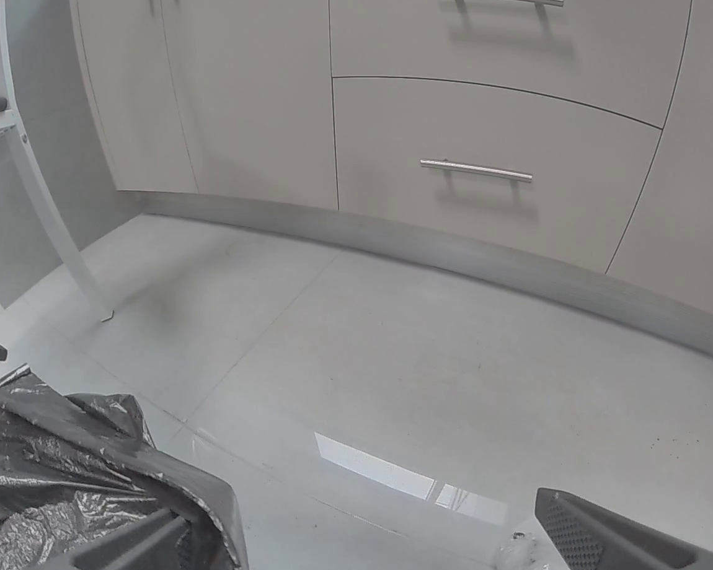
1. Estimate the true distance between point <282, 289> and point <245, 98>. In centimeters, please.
35.4 cm
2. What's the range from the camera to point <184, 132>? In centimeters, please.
64.0 cm
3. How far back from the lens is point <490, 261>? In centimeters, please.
56.1 cm
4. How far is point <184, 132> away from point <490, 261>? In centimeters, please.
68.6 cm
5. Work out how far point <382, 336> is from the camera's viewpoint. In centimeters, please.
48.3 cm
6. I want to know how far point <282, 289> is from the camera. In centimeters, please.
59.1 cm
